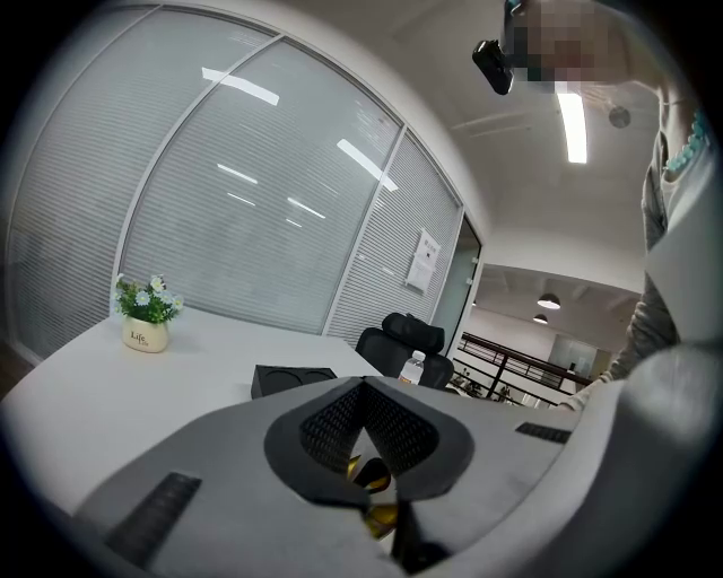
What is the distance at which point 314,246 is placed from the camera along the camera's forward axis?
0.881 m

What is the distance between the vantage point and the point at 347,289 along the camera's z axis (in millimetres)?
1047

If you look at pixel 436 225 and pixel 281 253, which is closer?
pixel 281 253

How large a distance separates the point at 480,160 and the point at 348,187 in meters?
2.374

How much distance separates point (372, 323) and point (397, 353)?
14.32 inches

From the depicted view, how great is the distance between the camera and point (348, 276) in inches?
40.65

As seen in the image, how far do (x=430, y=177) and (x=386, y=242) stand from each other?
0.834 m

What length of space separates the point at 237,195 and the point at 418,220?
1.243 m

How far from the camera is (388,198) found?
1090mm

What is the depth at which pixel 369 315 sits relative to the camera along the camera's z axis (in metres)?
1.191

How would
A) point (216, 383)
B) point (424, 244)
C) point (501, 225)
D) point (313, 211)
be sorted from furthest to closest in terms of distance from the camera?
point (501, 225), point (424, 244), point (313, 211), point (216, 383)

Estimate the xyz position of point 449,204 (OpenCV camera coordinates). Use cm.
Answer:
(89.7, -88.2, 154.9)

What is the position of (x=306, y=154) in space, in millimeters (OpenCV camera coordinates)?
(-295, -720, 738)

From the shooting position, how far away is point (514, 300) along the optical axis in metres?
4.136

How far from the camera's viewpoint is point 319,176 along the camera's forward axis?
0.806m

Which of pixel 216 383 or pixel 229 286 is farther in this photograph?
pixel 229 286

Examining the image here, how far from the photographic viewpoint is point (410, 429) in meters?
0.061

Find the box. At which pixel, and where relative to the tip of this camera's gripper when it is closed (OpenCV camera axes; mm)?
(290, 379), offset (-169, 151, 232)
